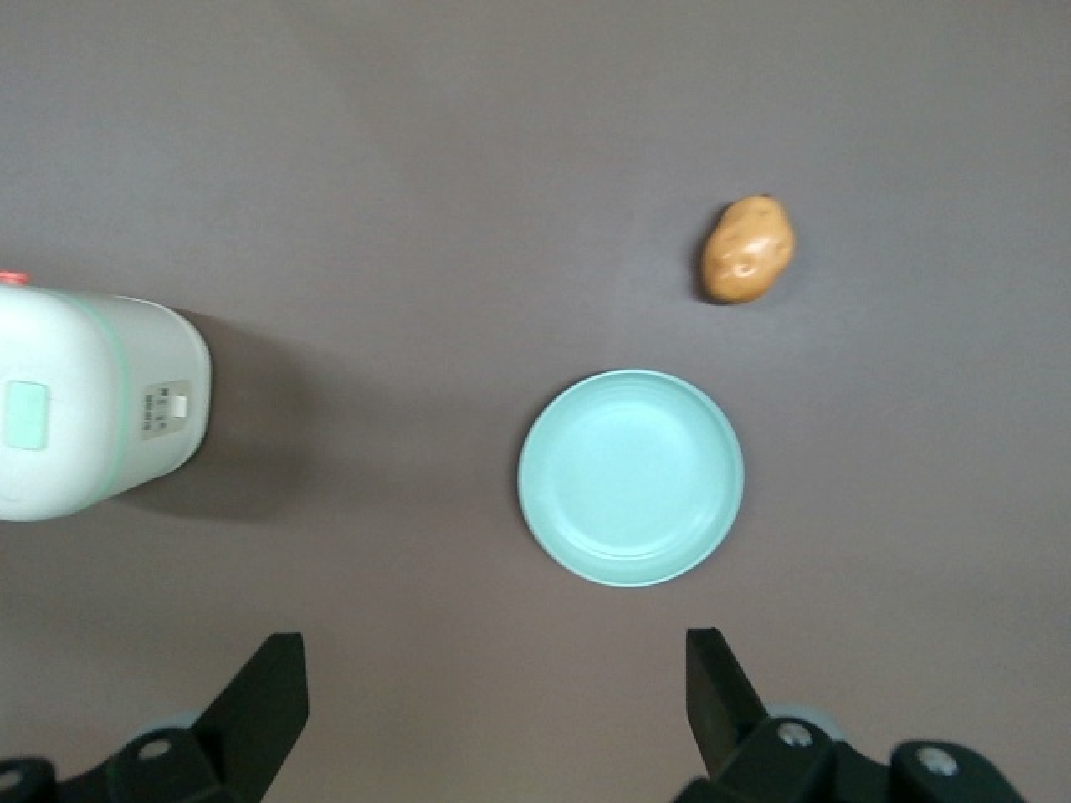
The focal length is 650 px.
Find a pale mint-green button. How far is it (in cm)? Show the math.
Location: (27, 397)
Edges: (24, 449), (28, 382)
Span in the image = sqrt((28 - 24)**2 + (449 - 382)**2) = 67 px
Actual span ~ 4.5 cm
Depth = focal length * actual span / span in the image = 650 * 4.5 / 67 = 43.7 cm
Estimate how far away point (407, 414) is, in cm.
60.0
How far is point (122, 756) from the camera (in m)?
0.093
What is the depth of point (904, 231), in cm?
57.6
